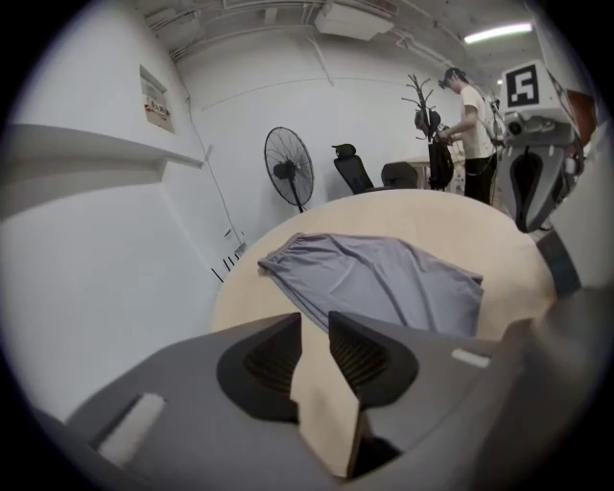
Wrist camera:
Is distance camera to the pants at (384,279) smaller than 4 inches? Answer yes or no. no
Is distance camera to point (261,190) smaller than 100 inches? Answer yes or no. yes
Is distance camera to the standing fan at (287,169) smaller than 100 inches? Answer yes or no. yes
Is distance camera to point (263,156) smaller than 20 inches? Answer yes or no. no
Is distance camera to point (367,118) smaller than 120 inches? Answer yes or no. yes
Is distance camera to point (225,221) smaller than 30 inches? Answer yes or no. no
